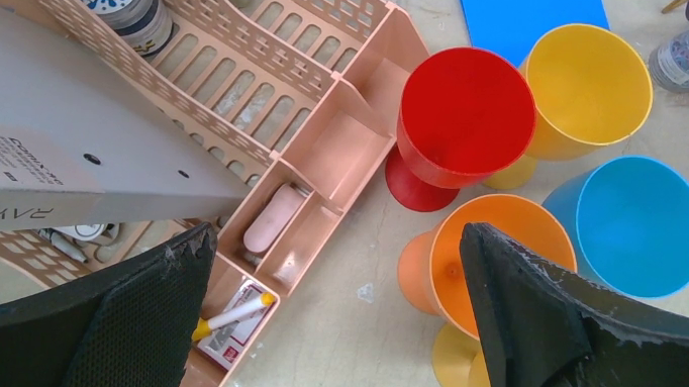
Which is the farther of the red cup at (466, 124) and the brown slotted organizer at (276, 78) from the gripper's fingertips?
the brown slotted organizer
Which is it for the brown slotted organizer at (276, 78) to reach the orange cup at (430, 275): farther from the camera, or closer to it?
closer
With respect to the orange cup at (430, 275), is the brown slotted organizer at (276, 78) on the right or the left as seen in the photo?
left
